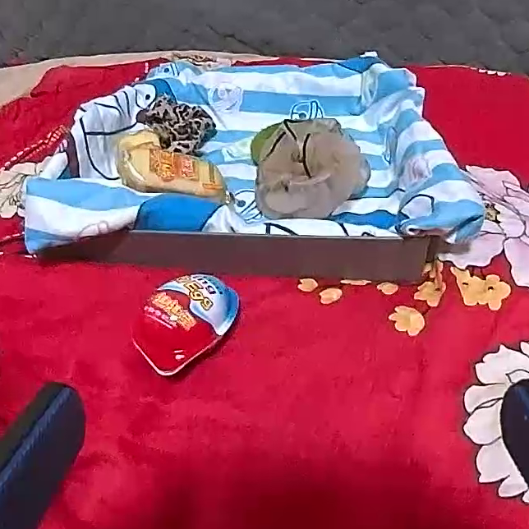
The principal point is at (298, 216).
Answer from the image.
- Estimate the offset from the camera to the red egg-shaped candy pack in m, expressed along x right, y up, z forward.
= [-0.063, -0.045, 0.278]
